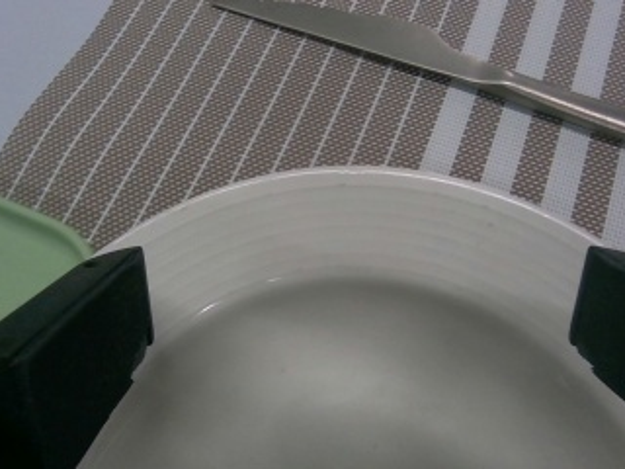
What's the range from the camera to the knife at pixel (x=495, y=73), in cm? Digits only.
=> 16.4
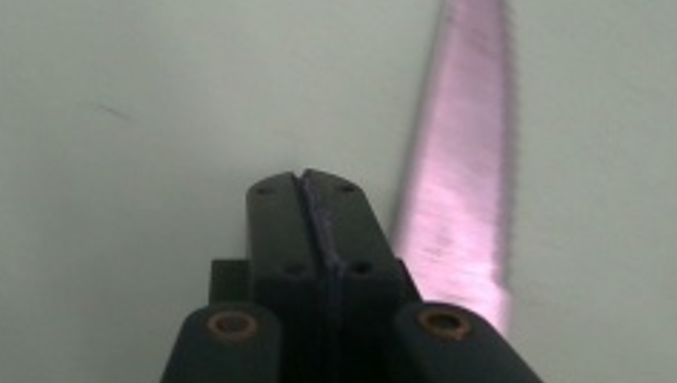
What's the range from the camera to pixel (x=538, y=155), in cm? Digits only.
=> 11.5
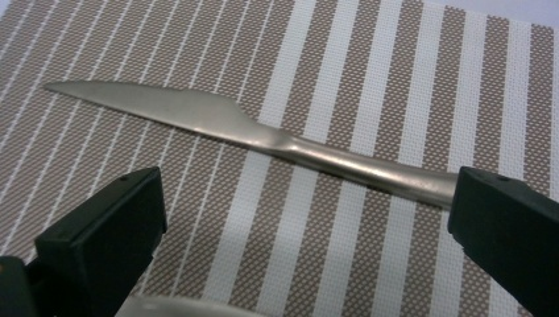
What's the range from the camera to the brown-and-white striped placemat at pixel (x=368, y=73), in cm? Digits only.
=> 14.4
